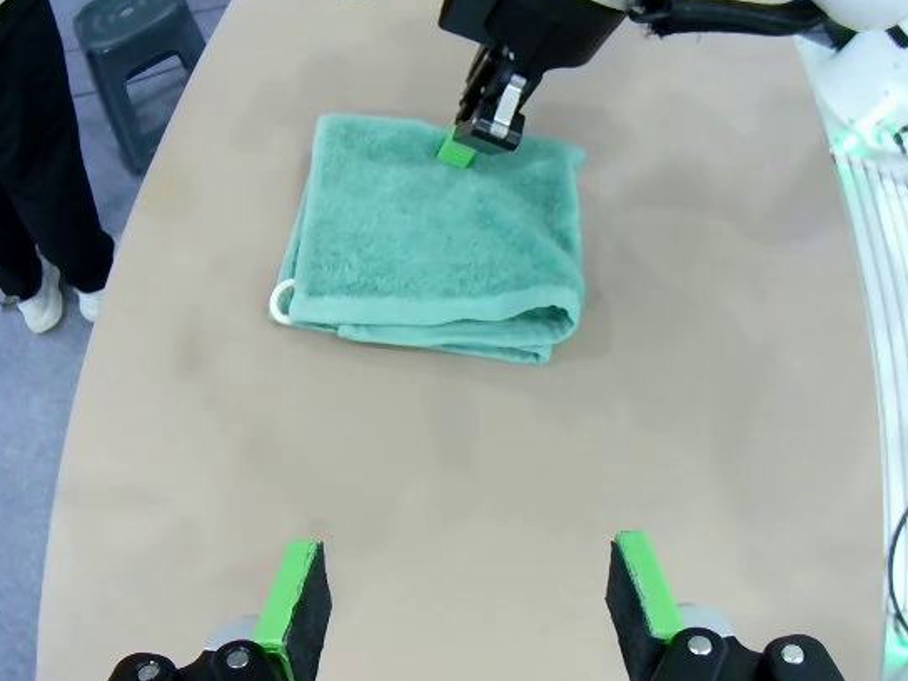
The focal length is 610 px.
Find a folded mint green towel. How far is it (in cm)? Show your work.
Pixel: (436, 234)
Opposite edges: (295, 218), (582, 256)
Span in the image = √((582 − 295)² + (256 − 218)²) = 290 px
Actual span ≈ 19.7 cm
Depth = focal length × actual span ÷ span in the image = 610 × 19.7 ÷ 290 = 41.4 cm
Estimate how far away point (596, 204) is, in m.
0.43
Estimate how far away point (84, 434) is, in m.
0.35
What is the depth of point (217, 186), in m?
0.41
